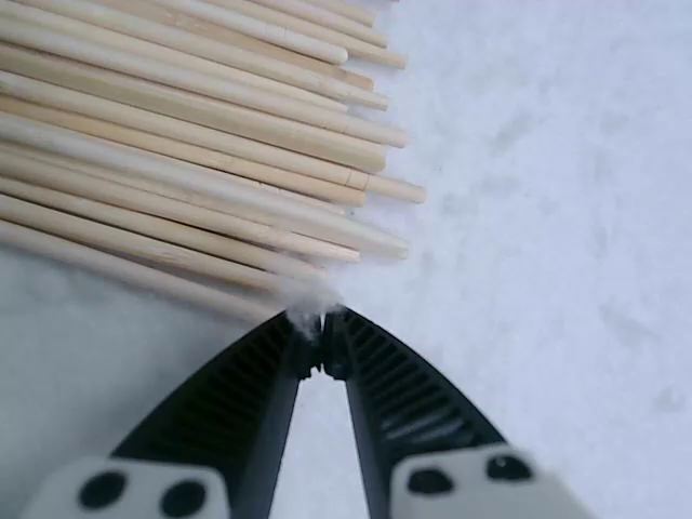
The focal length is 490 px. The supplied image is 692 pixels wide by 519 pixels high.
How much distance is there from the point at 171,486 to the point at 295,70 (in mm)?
120

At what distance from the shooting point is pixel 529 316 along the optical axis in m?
0.163

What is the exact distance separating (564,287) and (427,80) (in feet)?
0.278

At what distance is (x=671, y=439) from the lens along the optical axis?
0.168 metres

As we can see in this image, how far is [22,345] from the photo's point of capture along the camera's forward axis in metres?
0.132

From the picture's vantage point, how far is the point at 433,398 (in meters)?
0.098

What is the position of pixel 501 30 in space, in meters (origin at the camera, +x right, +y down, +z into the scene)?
(0.059, -0.080, 0.179)

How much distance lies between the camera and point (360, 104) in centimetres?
15.9

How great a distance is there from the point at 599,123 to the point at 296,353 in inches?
5.61

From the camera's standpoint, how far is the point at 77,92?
5.53 inches

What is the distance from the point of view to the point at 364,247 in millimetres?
152

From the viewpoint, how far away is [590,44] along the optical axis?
187 millimetres

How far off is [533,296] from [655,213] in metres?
0.061

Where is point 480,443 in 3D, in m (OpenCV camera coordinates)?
(0.025, 0.034, 0.087)

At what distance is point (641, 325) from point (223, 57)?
0.165 m

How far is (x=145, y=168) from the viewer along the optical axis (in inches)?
5.53

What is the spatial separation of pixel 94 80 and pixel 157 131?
0.022m

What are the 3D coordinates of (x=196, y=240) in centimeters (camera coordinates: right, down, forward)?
(-4.1, -0.3, 14.1)
